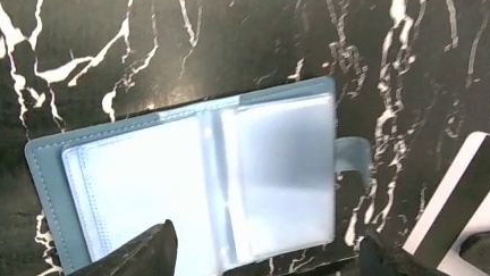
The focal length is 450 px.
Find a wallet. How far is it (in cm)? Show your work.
Position in the image: (239, 169)
Edges: (50, 228), (370, 157)
Size in pixels = √((370 − 50)² + (228 − 157)²) = 328 px
True size ≈ 18.6 cm
Depth = focal length × true size / size in pixels = 450 × 18.6 / 328 = 25.5 cm
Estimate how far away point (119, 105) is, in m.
0.198
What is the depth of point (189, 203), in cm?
23.2
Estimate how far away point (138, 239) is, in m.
0.127
